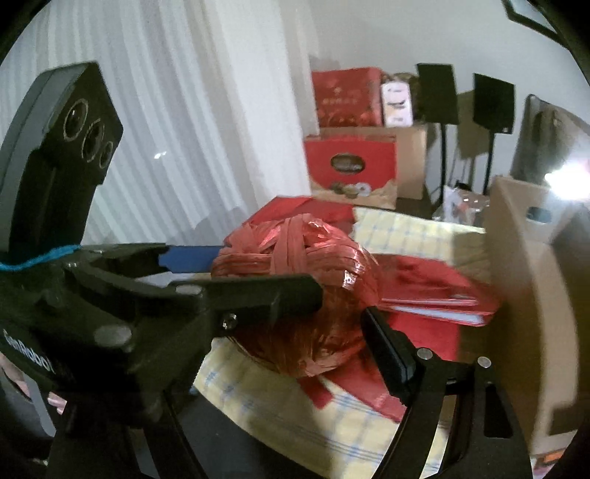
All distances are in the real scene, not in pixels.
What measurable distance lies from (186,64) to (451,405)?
69.6 cm

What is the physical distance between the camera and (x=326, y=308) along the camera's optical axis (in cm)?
9.9

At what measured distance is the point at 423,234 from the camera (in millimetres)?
336

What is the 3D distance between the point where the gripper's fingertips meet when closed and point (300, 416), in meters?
0.140

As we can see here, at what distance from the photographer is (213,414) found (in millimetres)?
192

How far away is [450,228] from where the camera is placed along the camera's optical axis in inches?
13.06

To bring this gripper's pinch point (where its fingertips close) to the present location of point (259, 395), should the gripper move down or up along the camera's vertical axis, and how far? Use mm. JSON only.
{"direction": "down", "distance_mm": 123}

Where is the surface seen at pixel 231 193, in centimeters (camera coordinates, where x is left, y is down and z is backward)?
(14.9, -13.4, -56.9)

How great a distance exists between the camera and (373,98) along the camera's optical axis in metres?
0.581

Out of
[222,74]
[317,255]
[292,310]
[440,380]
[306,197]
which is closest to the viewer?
[440,380]

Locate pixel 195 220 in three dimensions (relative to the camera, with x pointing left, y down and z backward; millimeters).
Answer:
(250, -65, -576)

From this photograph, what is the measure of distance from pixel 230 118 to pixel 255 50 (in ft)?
0.655

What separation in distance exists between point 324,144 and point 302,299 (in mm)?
698

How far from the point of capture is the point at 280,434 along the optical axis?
163 millimetres

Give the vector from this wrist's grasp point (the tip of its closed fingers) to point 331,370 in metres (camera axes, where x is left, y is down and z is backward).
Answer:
(-0.042, 0.090, -0.071)

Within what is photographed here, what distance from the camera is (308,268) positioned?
10.9 centimetres

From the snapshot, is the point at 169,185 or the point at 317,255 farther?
the point at 169,185

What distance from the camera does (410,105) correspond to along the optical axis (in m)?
0.574

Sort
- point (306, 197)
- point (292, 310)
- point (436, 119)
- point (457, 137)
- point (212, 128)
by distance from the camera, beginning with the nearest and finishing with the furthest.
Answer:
point (292, 310) < point (306, 197) < point (212, 128) < point (436, 119) < point (457, 137)

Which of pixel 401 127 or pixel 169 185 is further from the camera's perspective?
pixel 401 127

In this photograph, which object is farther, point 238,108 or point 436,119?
point 436,119

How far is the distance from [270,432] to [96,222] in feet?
1.677

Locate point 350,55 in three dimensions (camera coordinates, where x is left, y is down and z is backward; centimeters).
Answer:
(-28.5, -86.8, -74.5)

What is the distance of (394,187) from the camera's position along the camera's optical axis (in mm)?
662

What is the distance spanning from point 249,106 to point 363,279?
480 millimetres

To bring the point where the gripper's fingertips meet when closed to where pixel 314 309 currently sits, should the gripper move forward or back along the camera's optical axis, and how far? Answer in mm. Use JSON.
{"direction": "back", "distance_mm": 36}

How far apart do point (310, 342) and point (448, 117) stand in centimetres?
85.2
